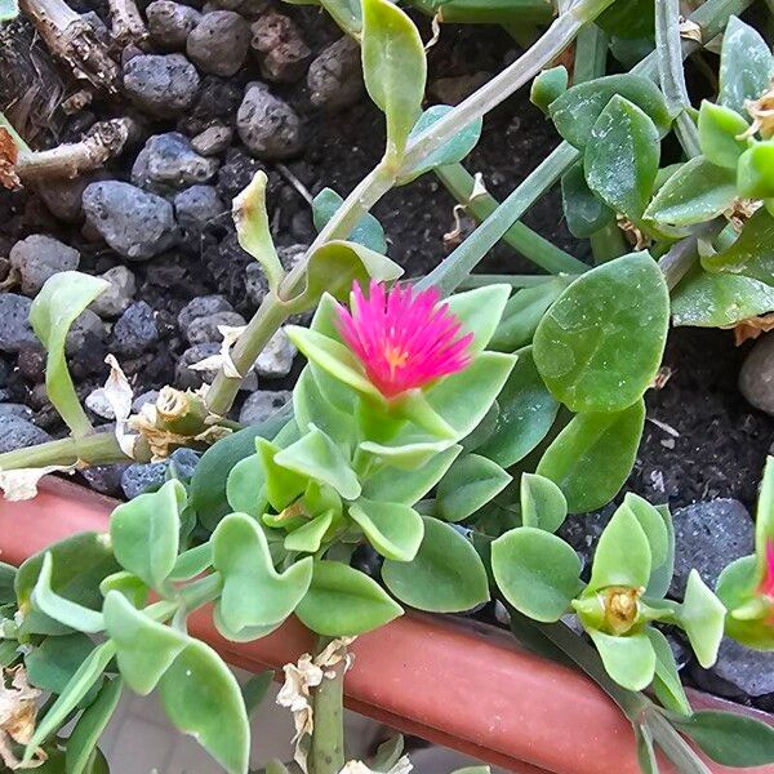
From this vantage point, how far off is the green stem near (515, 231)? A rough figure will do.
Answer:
20 centimetres.
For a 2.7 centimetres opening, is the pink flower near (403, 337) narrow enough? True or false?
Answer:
True.
